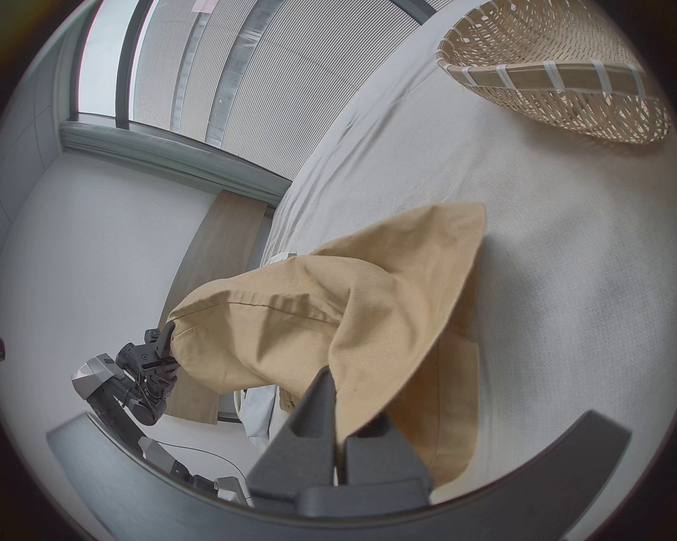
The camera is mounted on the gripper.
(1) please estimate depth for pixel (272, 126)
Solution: 95.7cm.
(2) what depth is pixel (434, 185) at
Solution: 17.0cm.
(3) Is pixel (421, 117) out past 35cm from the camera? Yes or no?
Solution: No.
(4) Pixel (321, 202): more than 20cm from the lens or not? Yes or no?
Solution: Yes.
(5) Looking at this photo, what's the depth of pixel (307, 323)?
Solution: 14.8cm.
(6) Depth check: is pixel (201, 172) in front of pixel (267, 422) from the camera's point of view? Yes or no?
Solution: No.
